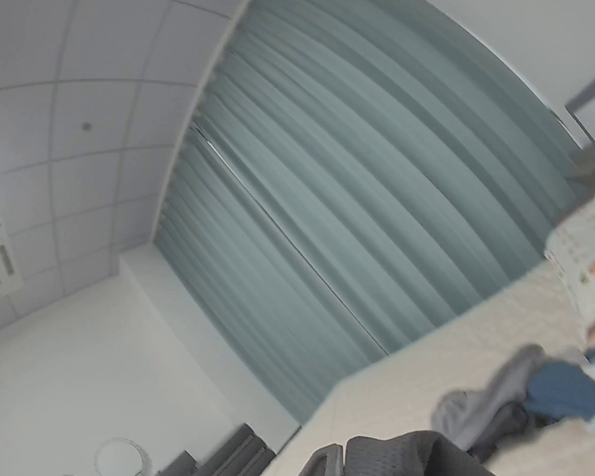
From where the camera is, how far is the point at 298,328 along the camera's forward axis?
7.533 ft

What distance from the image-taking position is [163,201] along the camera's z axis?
3.038m

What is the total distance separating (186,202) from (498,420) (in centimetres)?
293.9

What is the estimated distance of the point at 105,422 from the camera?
2.140m

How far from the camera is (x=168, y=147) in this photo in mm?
2585

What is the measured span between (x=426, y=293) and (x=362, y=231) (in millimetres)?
560

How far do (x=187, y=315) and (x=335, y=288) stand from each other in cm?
188.9

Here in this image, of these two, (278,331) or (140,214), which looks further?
(140,214)

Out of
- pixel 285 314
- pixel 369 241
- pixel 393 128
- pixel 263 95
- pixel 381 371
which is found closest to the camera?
pixel 381 371

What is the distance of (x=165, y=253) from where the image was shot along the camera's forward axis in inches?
129.87

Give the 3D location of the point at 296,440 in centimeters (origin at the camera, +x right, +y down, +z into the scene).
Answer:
(-3.4, 110.9, 129.8)

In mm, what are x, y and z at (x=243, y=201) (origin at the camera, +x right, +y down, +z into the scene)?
(-440, -299, 2332)

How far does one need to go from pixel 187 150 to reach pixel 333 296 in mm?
1924

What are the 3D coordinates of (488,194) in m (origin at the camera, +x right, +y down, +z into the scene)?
(0.980, -0.269, 1.277)

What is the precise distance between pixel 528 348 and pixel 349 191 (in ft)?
4.694

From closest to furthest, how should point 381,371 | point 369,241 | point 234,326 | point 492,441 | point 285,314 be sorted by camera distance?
point 492,441, point 381,371, point 369,241, point 285,314, point 234,326

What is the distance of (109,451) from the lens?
6.437 ft

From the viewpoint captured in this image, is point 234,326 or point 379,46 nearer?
point 379,46

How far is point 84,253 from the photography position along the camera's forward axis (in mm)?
2666

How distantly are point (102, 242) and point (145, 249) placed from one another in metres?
0.589

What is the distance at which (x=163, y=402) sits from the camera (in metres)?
2.520

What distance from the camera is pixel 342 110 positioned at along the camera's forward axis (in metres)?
1.675
